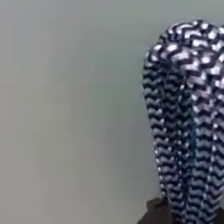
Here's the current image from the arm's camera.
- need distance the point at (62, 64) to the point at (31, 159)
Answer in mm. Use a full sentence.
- The direct distance between the point at (62, 64) and the point at (31, 159) works out to 39 mm.
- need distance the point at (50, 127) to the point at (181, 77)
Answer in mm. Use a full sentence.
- The direct distance between the point at (50, 127) and the point at (181, 77) works out to 57 mm.
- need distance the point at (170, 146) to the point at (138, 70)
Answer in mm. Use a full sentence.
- The direct distance between the point at (170, 146) and the point at (138, 70) works out to 29 mm.
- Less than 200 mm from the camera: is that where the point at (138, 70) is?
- Yep.
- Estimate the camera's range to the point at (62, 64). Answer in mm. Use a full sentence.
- Relative to the camera, the point at (62, 64) sits at a depth of 121 mm.
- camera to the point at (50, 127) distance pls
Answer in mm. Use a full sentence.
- The point at (50, 127) lies at roughly 133 mm from the camera.
